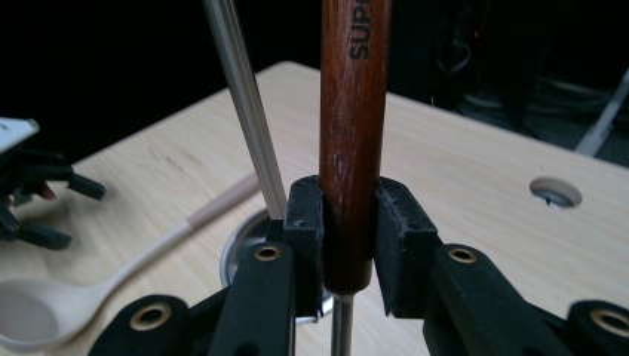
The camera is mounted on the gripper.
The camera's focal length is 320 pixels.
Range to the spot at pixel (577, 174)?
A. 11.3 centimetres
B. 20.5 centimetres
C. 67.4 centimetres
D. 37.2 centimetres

D.

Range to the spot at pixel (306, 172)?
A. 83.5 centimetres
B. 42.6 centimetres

B.

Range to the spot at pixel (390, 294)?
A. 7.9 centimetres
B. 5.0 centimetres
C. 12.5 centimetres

A.

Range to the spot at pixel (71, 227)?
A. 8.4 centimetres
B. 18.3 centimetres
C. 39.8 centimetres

C.

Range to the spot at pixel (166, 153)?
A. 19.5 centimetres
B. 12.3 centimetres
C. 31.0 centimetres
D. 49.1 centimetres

D.

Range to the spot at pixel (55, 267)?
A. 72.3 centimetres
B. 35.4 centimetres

B.

